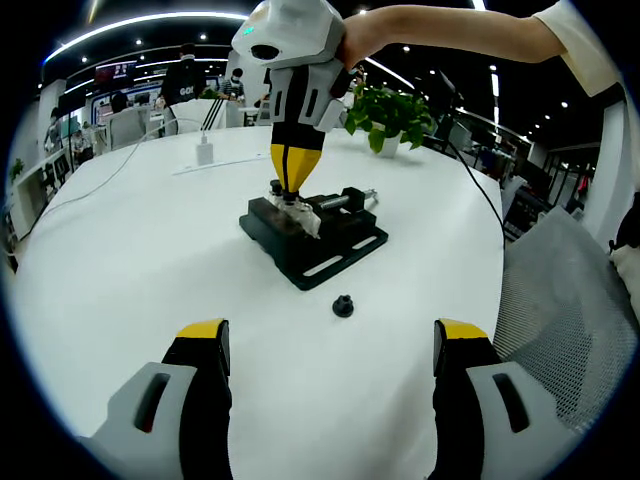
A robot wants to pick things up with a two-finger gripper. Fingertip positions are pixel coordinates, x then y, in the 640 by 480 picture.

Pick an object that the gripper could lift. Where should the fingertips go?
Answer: [[338, 292], [348, 326]]

